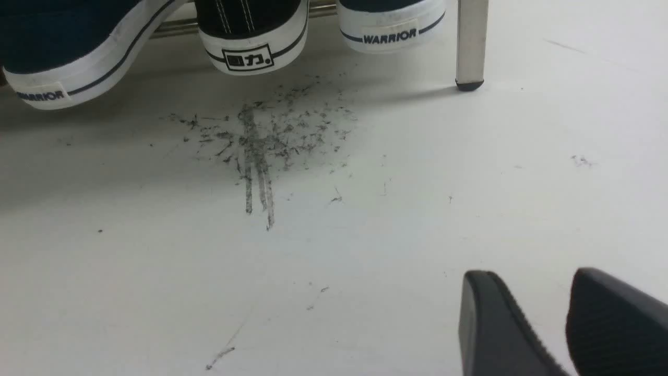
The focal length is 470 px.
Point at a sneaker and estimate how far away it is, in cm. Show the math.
Location: (253, 30)
Opposite edges: (201, 37), (306, 37)
Apparent span = 306 - 201 = 105 px
Physical span ≈ 6.6 cm
Depth = focal length × physical span / apparent span = 470 × 6.6 / 105 = 29.5 cm
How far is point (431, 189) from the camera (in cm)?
31.9
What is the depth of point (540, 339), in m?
0.234
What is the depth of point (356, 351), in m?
0.243
